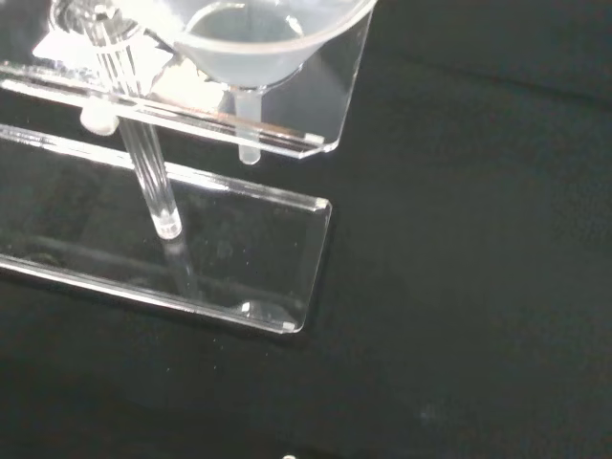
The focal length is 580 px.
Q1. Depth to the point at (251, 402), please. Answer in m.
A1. Roughly 0.338 m.

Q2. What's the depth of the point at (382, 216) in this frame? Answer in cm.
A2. It's roughly 40.3 cm from the lens.

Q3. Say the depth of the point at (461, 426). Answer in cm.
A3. It's about 34.1 cm away.

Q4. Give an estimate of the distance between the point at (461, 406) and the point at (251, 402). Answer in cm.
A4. That's roughly 12.3 cm.

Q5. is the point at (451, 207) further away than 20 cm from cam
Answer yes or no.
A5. Yes

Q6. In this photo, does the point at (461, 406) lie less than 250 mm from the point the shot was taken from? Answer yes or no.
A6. No

